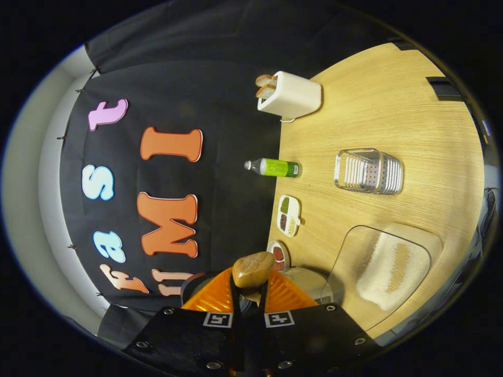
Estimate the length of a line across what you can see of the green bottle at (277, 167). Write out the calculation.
Real size ~ 19.9 cm
Opposite edges: (244, 164), (300, 170)
Size in the image = sqrt((300 - 244)**2 + (170 - 164)**2) = 56 px
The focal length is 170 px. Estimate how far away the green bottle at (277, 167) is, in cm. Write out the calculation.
Distance from the camera = focal length * real size / size in the image = 170 * 19.9 / 56 = 60.4 cm
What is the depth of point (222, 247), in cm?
84.3
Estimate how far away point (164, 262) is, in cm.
78.2
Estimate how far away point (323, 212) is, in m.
0.463
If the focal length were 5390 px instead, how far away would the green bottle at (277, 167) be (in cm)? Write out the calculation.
Distance from the camera = focal length * real size / size in the image = 5390 * 19.9 / 56 = 1915.4 cm
